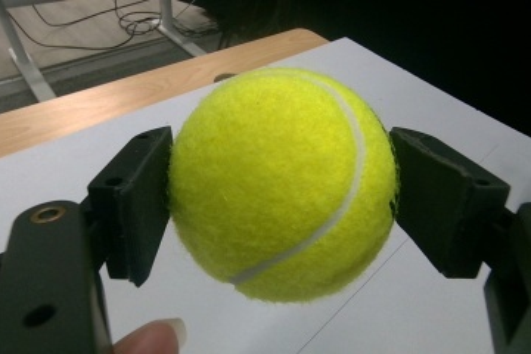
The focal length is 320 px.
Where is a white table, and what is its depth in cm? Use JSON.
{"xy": [421, 310], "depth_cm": 25.0}
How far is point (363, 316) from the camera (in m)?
0.24
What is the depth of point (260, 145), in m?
0.08
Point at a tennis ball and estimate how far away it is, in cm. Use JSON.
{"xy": [282, 183], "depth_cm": 7.8}
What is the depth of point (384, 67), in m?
0.52
